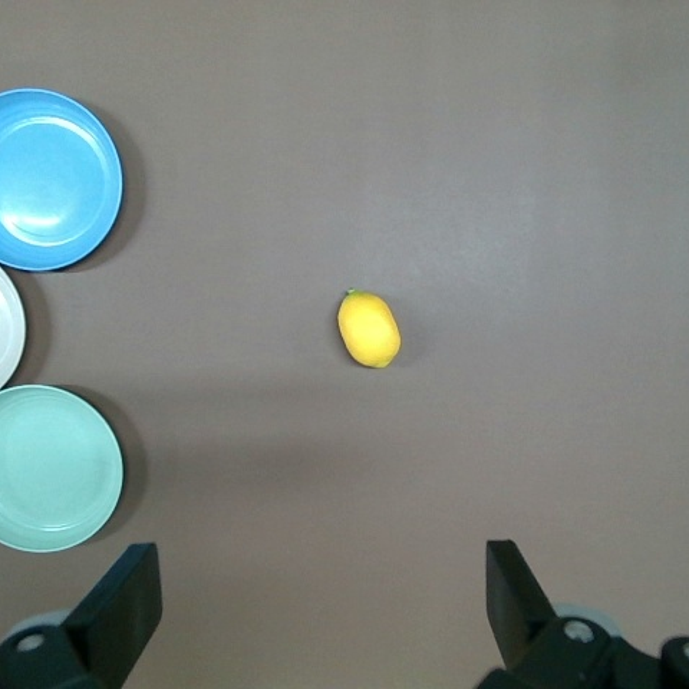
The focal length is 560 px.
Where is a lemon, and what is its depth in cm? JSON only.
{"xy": [368, 326], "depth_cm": 58.7}
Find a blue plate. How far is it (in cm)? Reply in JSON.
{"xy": [33, 165], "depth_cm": 63.0}
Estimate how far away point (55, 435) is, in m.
0.66
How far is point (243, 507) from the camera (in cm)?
66.6
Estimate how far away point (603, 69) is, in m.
0.62
